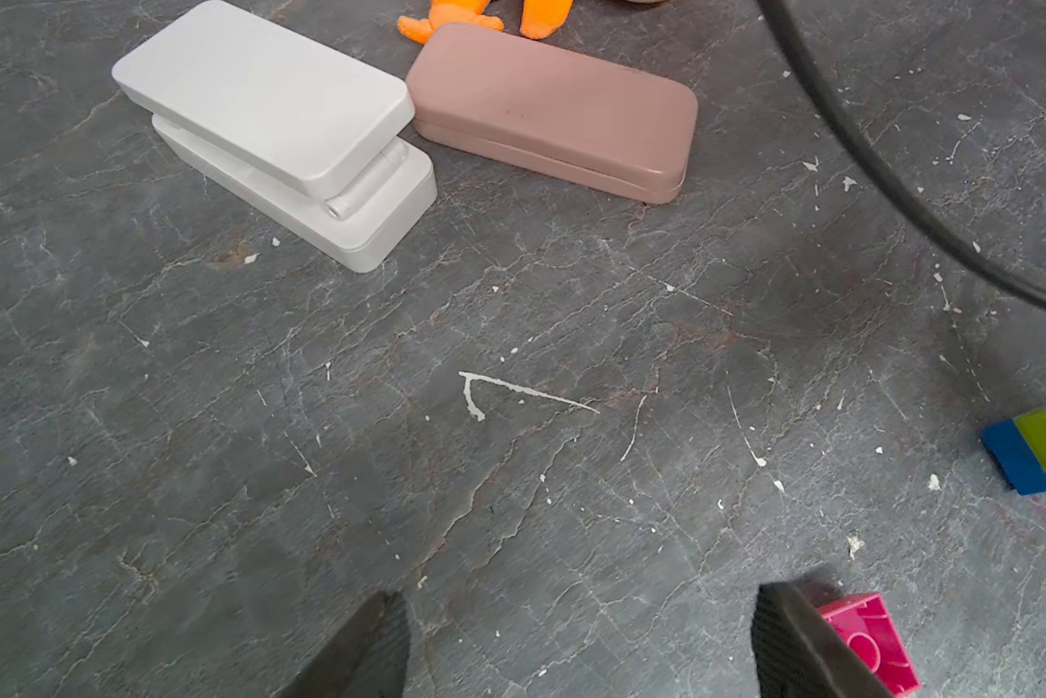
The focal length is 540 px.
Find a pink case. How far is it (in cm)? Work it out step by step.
Position in the image: (564, 114)
Edge pixels: (412, 70), (689, 150)
Apparent span = sqrt((689 - 412)^2 + (150 - 70)^2) = 288 px
Actual span: about 15.7 cm
Distance = focal length * actual span / apparent span = 540 * 15.7 / 288 = 29.4 cm
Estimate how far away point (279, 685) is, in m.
0.204
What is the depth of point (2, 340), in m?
0.249
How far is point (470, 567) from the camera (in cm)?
22.5
